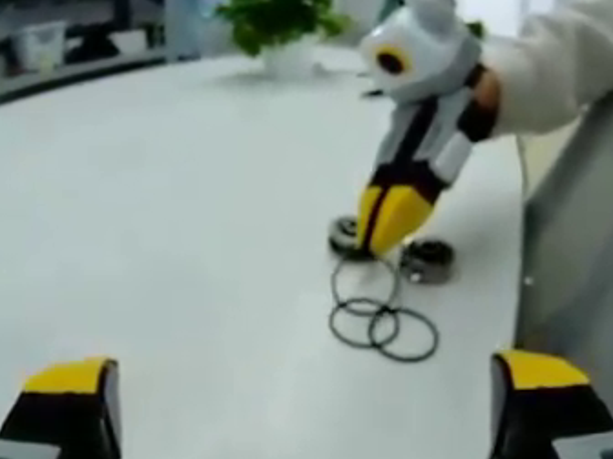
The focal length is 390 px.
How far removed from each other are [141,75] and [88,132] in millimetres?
637

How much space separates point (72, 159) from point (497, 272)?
0.517m

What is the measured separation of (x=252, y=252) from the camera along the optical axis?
29.9cm

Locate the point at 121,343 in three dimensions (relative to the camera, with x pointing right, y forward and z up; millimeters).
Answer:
(-110, 208, -71)

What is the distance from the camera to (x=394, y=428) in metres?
0.172

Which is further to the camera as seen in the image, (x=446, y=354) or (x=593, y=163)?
(x=593, y=163)

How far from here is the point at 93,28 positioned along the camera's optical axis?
217.9 centimetres

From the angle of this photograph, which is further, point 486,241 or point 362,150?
point 362,150

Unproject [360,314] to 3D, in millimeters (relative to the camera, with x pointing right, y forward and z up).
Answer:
(34, 244, -55)

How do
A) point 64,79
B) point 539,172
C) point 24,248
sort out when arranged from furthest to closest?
1. point 64,79
2. point 539,172
3. point 24,248

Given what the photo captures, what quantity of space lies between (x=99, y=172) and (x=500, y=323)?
1.458ft

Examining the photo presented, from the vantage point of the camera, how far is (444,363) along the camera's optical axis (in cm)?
20.7

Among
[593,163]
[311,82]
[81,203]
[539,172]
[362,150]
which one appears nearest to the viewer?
[593,163]

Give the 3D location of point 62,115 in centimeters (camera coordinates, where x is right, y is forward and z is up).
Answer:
(-50.3, 66.0, 22.1)

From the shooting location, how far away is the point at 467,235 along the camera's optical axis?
1.072 feet

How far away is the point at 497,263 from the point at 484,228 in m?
0.057

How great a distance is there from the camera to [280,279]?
0.272m

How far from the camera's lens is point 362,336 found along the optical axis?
8.99 inches

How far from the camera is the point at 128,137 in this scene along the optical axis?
532 millimetres

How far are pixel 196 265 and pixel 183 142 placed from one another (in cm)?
29.1

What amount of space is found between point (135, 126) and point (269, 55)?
1.598ft

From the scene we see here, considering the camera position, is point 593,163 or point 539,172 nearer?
point 593,163

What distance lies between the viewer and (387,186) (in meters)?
0.273
